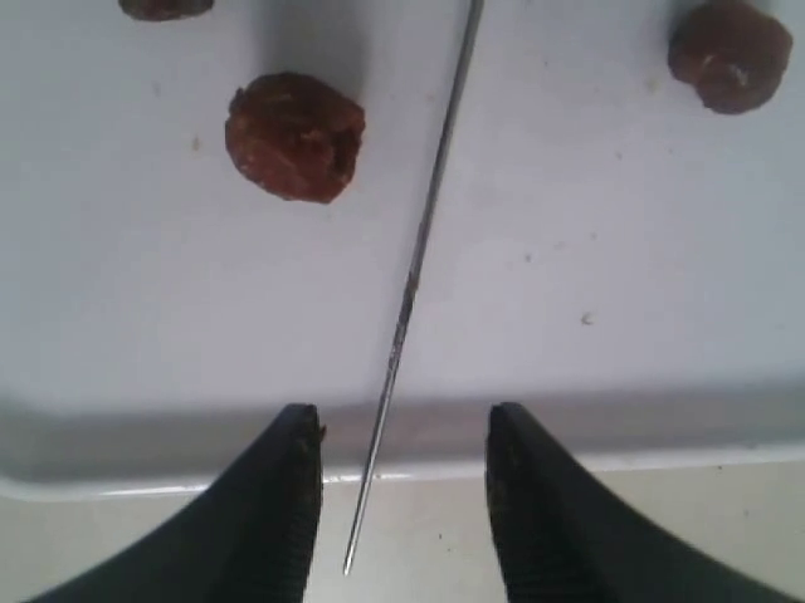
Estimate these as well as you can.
What side-to-side motion aligns the claw with the tray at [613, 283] (centimetres)?

5.3 cm right

In this camera frame, is the tray above or below where the gripper is pointing, i.e. should it move up or down?

Up

Give the lateral move that would center the gripper on the thin grey metal skewer. Use centimetres.

0.4 cm left

